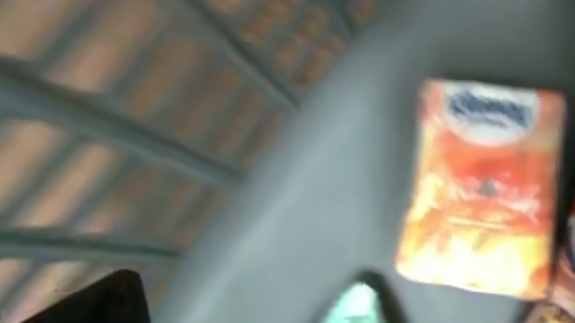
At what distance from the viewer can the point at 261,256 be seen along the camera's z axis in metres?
0.24

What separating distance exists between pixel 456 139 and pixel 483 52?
4.9cm

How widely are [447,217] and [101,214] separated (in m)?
0.11

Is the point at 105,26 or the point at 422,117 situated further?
the point at 422,117

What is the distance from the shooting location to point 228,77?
17.5 cm

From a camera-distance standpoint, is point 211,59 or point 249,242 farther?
point 249,242

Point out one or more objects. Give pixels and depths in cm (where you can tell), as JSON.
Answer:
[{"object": "mesh basket wall", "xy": [46, 52]}, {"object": "orange packet", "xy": [482, 190], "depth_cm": 19.4}]

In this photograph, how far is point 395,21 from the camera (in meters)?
0.23

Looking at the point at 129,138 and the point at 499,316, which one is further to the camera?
the point at 499,316

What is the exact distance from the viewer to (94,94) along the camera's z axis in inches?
5.49

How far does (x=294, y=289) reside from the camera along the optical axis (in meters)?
0.23

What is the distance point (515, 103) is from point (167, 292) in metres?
0.15

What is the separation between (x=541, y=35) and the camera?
220 mm

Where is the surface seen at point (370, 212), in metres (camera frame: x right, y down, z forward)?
(0.034, 0.021, 0.229)

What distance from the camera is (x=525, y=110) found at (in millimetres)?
194

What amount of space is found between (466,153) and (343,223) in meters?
0.06

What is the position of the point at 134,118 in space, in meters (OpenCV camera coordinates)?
(-0.039, -0.011, 0.155)

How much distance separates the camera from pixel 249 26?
0.17 meters
